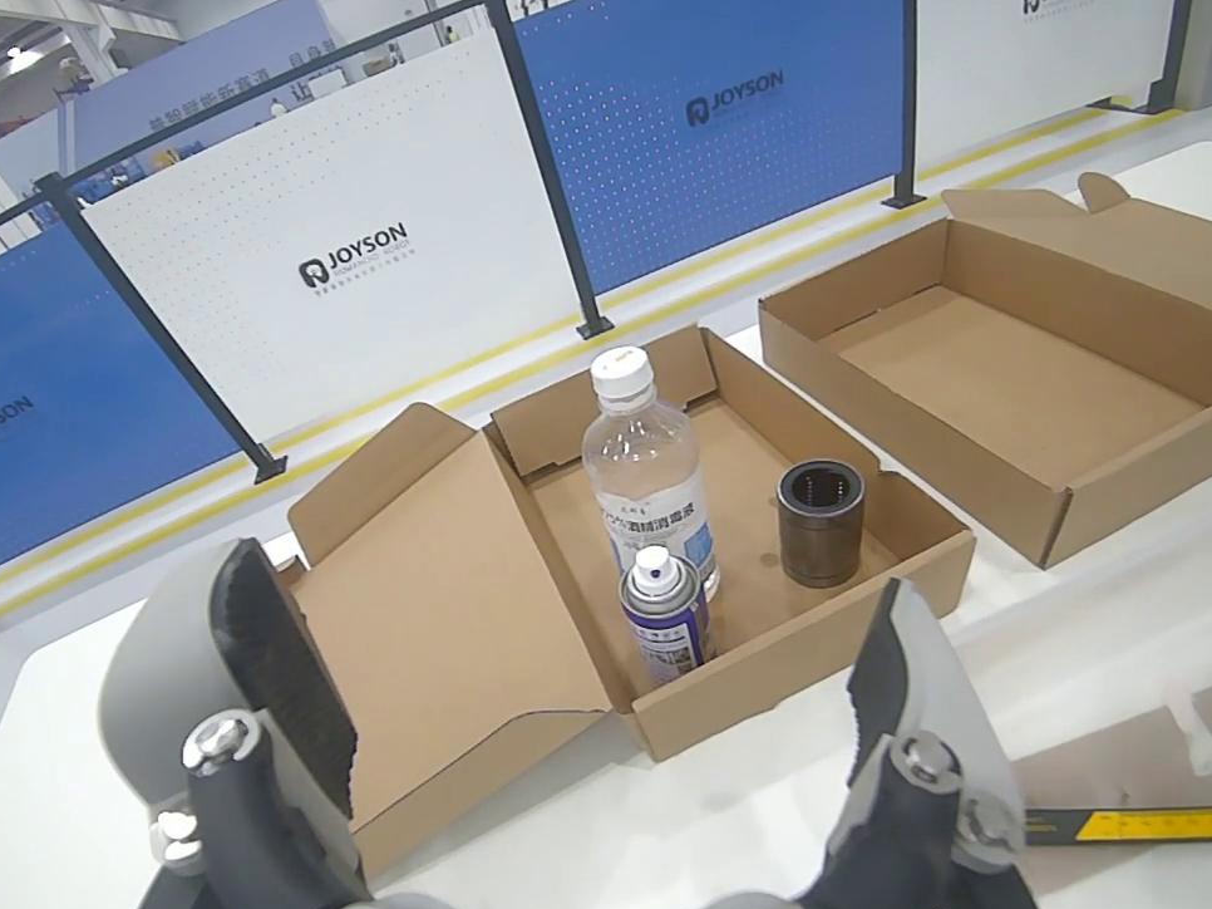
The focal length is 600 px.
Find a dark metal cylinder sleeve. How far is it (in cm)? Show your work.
Position in the image: (822, 519)
Endpoints: (820, 458), (820, 588)
Size in the image = 588 - 458 = 130 px
Real size: about 8.3 cm
Depth = focal length * real size / size in the image = 600 * 8.3 / 130 = 38.3 cm
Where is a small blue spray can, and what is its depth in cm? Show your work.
Position in the image: (665, 614)
Endpoints: (630, 625), (707, 594)
Size in the image = sqrt((707 - 630)^2 + (625 - 594)^2) = 83 px
Real size: about 4.3 cm
Depth = focal length * real size / size in the image = 600 * 4.3 / 83 = 31.1 cm
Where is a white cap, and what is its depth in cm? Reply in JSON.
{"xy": [622, 376], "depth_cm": 29.8}
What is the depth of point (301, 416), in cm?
243.4
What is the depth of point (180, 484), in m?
2.510
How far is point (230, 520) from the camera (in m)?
2.235
